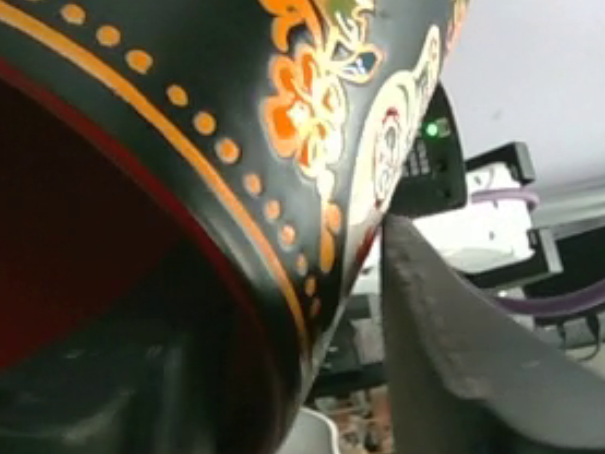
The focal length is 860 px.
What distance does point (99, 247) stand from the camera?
163mm

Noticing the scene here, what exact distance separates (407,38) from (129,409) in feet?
0.240

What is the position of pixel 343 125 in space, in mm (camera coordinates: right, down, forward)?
(5, -13, 107)

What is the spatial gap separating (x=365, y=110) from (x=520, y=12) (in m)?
0.770

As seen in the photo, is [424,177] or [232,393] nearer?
[232,393]

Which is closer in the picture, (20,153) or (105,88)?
(105,88)

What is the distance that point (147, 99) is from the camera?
0.085 metres

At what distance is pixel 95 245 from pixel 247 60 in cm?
8.0

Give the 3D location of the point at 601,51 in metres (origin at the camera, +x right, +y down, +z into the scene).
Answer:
(0.307, -0.180, 0.860)

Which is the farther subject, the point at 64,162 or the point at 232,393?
the point at 64,162

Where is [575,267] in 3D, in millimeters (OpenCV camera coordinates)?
(335, 48, 1062)

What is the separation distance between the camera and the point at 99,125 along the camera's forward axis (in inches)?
3.22

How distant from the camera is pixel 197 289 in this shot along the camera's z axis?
10.8 centimetres

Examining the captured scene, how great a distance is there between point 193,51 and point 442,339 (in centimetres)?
4.0

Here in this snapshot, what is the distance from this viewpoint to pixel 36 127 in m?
0.160

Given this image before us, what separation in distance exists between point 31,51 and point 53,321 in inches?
3.44

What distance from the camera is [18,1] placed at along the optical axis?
0.083 m

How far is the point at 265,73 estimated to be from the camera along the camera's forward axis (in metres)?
0.096

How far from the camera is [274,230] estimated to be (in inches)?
3.72

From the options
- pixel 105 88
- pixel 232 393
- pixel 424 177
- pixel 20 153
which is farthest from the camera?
pixel 424 177

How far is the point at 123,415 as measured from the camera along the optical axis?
0.223 feet

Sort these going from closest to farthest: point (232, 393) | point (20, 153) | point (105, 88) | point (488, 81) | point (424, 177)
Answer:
point (105, 88) → point (232, 393) → point (20, 153) → point (424, 177) → point (488, 81)

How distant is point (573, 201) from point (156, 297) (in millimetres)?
911
